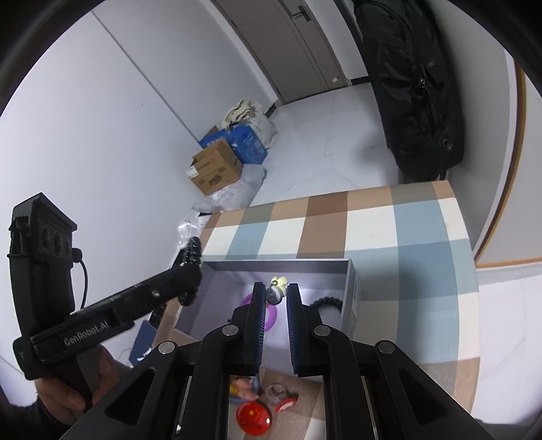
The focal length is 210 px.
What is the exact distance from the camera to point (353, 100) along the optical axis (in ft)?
4.83

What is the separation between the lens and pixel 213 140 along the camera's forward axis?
1213mm

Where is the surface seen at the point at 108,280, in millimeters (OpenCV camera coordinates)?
(-794, 212, 732)

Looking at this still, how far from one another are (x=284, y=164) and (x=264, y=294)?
1.26 m

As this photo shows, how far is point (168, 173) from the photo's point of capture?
1.06 metres

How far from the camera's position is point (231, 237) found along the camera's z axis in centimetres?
35.5

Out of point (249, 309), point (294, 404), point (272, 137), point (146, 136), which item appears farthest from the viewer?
point (272, 137)

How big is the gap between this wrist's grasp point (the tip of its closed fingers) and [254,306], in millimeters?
37

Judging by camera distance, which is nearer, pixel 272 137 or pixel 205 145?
pixel 205 145

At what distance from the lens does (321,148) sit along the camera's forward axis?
1198 mm

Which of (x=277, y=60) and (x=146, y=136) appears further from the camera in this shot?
(x=277, y=60)

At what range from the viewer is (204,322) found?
0.24 meters

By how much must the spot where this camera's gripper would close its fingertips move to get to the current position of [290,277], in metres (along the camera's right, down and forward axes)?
(0.013, 0.008, 0.088)

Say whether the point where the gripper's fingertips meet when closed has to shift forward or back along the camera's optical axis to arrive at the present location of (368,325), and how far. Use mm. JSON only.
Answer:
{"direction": "forward", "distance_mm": 42}

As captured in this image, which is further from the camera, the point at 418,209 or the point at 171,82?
the point at 171,82

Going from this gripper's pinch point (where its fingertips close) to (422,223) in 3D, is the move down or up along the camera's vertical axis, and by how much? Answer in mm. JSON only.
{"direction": "up", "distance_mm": 50}

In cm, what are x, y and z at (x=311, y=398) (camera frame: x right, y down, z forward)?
(3.3, 15.2, 15.0)

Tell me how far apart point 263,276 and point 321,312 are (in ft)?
0.25

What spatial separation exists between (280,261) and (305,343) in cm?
12.1

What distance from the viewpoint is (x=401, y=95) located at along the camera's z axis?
0.816 ft

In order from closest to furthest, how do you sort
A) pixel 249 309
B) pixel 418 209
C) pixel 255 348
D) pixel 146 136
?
pixel 255 348
pixel 249 309
pixel 418 209
pixel 146 136

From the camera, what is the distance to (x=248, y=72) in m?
1.77

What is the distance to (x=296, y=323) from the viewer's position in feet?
0.28

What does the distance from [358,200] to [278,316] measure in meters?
0.18

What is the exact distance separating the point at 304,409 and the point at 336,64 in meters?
2.51

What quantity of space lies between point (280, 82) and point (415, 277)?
8.304 feet

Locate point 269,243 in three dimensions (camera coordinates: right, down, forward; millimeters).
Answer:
(-11, 11, 306)
